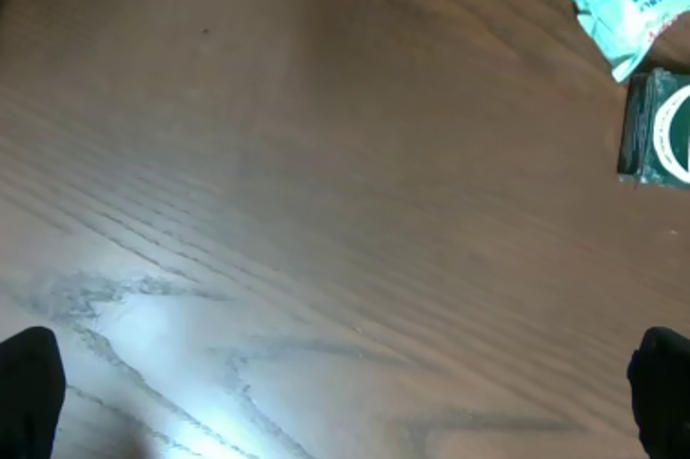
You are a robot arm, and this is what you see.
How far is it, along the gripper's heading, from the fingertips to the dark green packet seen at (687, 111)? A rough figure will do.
approx. 230 millimetres
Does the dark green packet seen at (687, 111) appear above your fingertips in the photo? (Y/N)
Y
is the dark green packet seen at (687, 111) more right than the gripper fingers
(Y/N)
Y
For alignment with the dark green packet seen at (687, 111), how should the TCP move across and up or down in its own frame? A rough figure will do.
right by 190 millimetres, down by 48 millimetres
